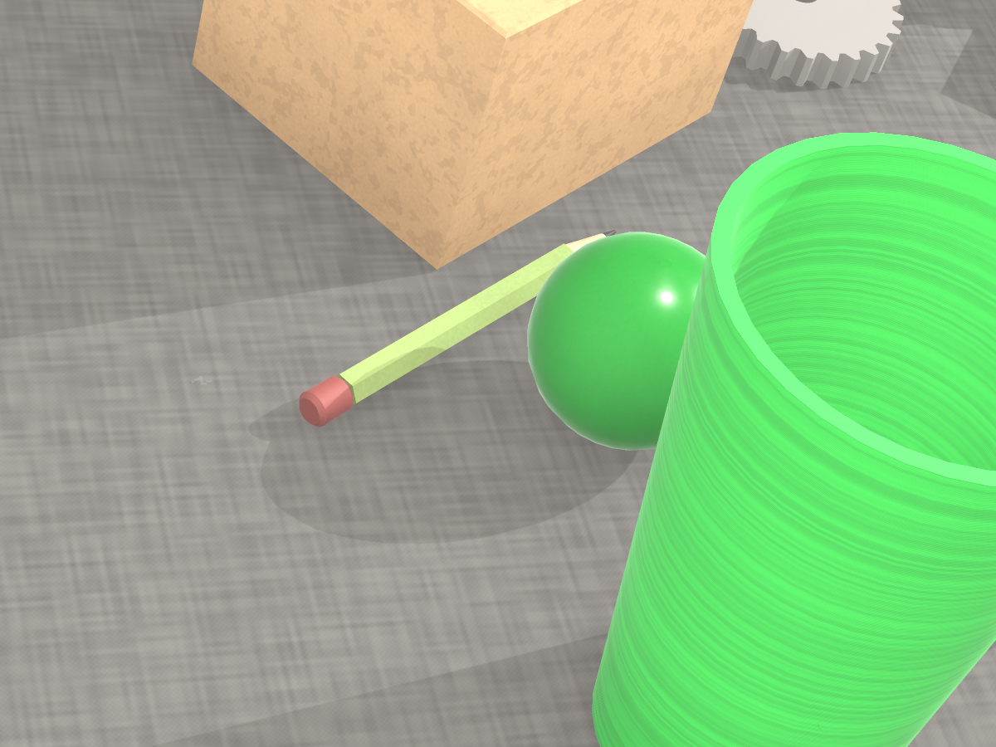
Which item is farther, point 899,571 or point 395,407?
point 395,407

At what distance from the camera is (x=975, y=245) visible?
1.337 feet

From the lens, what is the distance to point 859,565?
14.46 inches

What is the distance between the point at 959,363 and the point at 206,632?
140 millimetres

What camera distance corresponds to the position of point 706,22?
542mm

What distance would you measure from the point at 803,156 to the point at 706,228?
15.8 cm

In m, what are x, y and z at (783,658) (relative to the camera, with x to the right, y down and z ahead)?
(0.045, 0.045, 0.389)

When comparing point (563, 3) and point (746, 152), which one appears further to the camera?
point (746, 152)

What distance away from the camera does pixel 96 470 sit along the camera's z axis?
0.460 m

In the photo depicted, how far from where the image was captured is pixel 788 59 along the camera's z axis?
23.22 inches

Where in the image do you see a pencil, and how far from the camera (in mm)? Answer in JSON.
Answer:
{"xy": [432, 338], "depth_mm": 495}

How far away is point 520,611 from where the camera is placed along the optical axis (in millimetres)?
461

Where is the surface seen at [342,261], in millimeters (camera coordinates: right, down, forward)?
(-32, -23, 515)

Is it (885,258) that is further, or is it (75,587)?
(75,587)

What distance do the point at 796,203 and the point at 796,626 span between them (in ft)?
0.223

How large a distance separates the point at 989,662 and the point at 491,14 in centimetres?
15.8

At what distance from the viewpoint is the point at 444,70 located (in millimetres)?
490

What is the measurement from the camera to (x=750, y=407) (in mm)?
362
